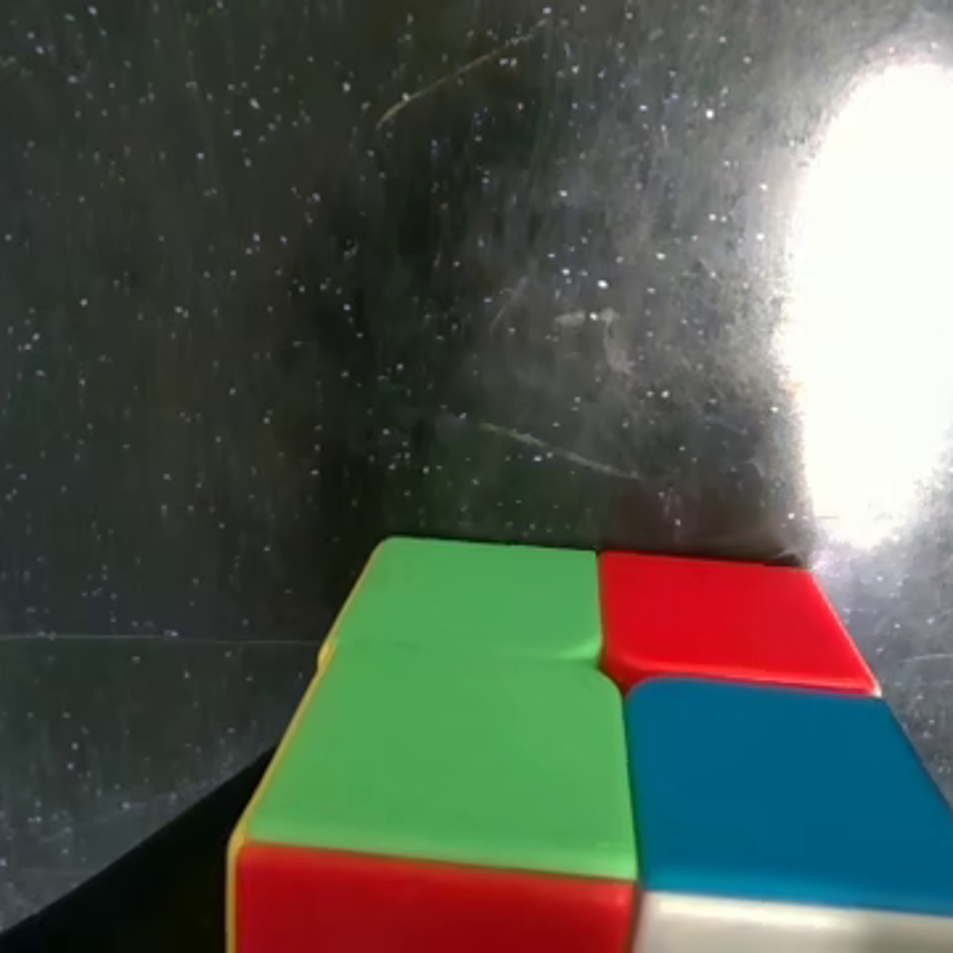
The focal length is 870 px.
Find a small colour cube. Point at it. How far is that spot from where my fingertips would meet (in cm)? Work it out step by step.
Where the fingertips would meet: pixel (593, 751), depth ≈ 9.9 cm
Small colour cube: pixel (710, 620), depth ≈ 8.8 cm
Ahead = object depth − fingertip depth = 8.8 − 9.9 = -1.1 cm
Right of the fingertips ≈ 1.2 cm
Down from the fingertips ≈ -1.7 cm
Distance = √(ahead² + right² + down²) = √((-1.1)² + 1.2² + (-1.7)²) = 2.4 cm
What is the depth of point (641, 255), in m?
0.091
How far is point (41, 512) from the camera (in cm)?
9.8
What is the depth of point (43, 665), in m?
0.104
